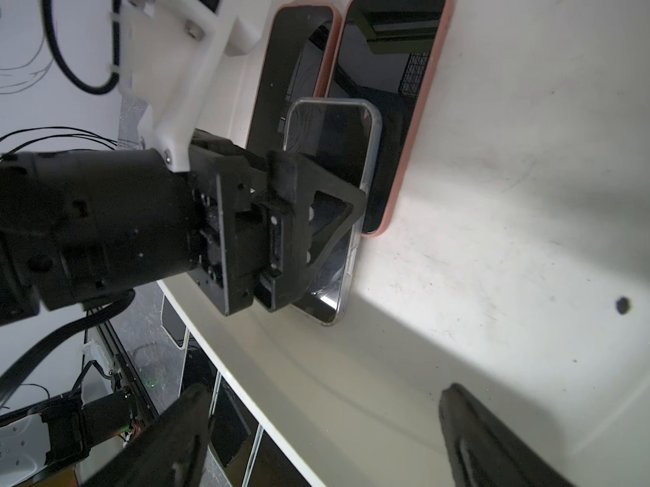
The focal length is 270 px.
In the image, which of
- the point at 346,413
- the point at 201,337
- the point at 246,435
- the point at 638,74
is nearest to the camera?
the point at 638,74

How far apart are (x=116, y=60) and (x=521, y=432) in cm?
25.8

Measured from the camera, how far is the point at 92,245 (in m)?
0.10

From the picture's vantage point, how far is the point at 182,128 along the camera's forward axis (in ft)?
0.37

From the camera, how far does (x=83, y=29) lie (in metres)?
0.48

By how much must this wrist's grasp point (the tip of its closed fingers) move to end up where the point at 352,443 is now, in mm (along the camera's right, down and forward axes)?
(14, 54, 57)

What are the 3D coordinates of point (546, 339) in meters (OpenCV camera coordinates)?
(0.115, 0.046, 0.140)

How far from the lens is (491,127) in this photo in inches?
5.97

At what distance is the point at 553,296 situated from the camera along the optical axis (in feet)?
0.45

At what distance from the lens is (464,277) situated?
0.16 meters

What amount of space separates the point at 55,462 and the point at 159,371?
15.1 cm

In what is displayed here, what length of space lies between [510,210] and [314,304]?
0.480 ft

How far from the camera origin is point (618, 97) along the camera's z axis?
122mm

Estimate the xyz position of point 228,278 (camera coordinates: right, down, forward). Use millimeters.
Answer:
(-42, 14, 118)

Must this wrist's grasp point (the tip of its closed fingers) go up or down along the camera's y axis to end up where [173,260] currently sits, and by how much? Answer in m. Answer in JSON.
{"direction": "up", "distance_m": 0.043}

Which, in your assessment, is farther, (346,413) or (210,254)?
(346,413)

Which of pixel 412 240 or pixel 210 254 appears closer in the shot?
pixel 210 254

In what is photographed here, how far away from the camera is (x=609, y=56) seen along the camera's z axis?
0.12 metres

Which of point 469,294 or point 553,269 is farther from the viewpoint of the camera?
point 469,294

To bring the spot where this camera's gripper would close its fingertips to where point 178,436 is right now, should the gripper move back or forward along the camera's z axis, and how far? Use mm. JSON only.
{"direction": "back", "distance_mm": 21}

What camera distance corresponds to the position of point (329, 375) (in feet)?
0.64

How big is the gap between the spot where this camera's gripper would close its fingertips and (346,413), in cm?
8.9

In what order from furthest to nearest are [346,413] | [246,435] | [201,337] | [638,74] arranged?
1. [246,435]
2. [201,337]
3. [346,413]
4. [638,74]

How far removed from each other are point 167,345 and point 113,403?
0.15 meters

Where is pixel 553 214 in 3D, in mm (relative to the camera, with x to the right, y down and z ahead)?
(116, -14, 137)

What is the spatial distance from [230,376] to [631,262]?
0.713 feet

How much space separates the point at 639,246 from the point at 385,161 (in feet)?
0.42
